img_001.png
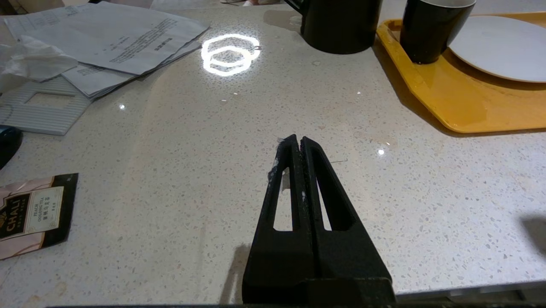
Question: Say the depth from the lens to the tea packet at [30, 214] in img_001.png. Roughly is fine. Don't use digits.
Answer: Two hundred ninety-six millimetres.

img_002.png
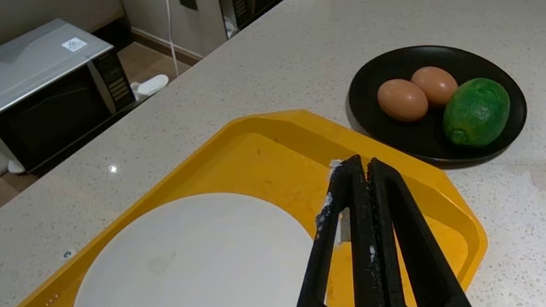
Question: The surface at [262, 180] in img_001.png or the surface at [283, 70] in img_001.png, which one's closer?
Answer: The surface at [262, 180] in img_001.png.

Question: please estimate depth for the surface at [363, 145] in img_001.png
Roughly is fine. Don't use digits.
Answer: Three hundred fifty-nine millimetres.

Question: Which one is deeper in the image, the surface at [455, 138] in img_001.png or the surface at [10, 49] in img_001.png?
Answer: The surface at [10, 49] in img_001.png.

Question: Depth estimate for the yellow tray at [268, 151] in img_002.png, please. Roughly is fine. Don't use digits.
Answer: Four hundred eighty-seven millimetres.

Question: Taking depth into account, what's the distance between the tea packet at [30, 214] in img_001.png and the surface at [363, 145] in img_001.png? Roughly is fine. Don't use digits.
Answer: Three hundred ninety-five millimetres.

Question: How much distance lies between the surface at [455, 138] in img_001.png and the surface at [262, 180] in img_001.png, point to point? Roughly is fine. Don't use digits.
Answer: Two hundred sixty-three millimetres.

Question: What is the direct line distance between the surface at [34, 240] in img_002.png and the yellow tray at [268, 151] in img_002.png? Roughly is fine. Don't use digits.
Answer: Two hundred forty-three millimetres.

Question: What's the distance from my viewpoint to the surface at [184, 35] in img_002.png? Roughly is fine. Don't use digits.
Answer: Two thousand sixty-nine millimetres.

